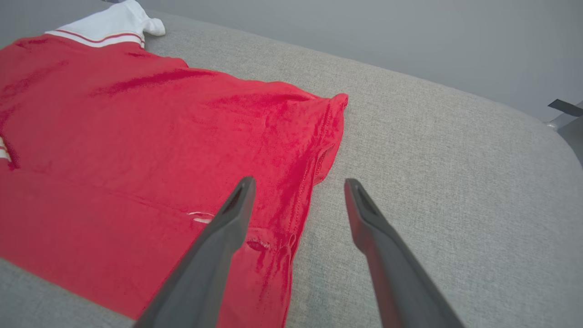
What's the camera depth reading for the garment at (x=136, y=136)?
218 millimetres
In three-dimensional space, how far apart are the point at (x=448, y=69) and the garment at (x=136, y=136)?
547 millimetres
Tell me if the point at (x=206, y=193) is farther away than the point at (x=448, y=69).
nope
